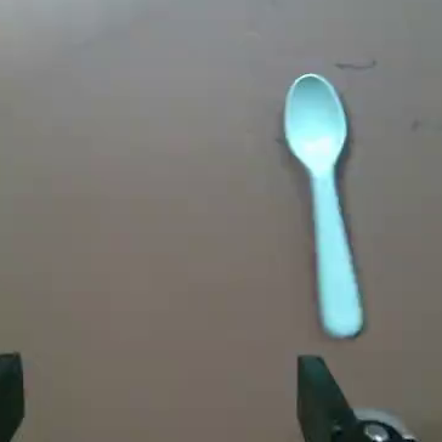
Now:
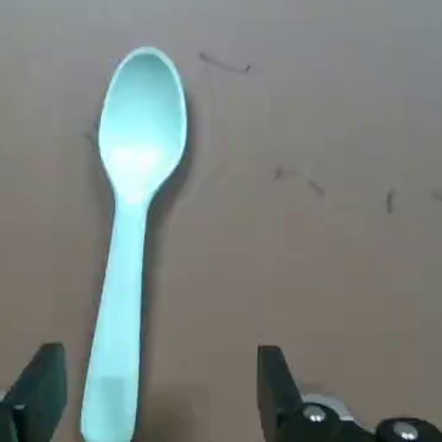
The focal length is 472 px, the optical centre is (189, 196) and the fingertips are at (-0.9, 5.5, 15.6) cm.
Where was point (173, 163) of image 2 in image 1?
[341, 141]
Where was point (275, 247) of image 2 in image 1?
[425, 175]
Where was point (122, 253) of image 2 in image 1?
[323, 202]
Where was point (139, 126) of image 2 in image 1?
[313, 125]
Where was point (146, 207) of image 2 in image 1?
[330, 173]
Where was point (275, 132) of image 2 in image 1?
[405, 99]
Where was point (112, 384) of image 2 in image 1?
[339, 289]
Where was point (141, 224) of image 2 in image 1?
[330, 183]
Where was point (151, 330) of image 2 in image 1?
[355, 244]
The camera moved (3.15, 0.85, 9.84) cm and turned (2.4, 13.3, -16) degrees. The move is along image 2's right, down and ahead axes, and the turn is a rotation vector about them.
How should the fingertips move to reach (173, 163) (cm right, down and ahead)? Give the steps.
Match in image 1: (341, 141)
Lens distortion: small
Without the rotation = (341, 141) rotated by (-2.4, -13.3, 16) degrees = (234, 190)
Disparity in x = 234 - 173 = 61 px
Pixels from centre = 234 - 189 = 45 px
Depth = (focal length * move right - pixels from centre * move ahead) / disparity = (472 * 3.15 - 45 * 9.84) / 61 = (1486.8 - 442.8) / 61 = 1044 / 61 = 17.1 cm
Right of the camera = (x - centre x) * depth / focal length = (173 - 189) * 17.1 / 472 = -0.6 cm
Down from the camera = (y - centre y) * depth / focal length = (163 - 196) * 17.1 / 472 = -1.2 cm
From the fingertips = (right, down, depth) - fingertips = (-0.6, -1.2, 17.1) - (-0.9, 5.5, 15.6) = (0.3, -6.7, 1.5) cm
Is that point where the fingertips would close? no
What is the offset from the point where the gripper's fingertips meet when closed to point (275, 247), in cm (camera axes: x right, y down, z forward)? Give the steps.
Match in image 1: (425, 175)
Lens distortion: small, but there's too little parallax to triangulate reliably
Depth ~ 17.9 cm
Right of the camera = (x - centre x) * depth / focal length = (275 - 189) * 17.9 / 472 = 3.3 cm
Down from the camera = (y - centre y) * depth / focal length = (247 - 196) * 17.9 / 472 = 1.9 cm
From the fingertips = (right, down, depth) - fingertips = (3.3, 1.9, 17.9) - (-0.9, 5.5, 15.6) = (4.2, -3.6, 2.3) cm
Is that point where the fingertips would close? no
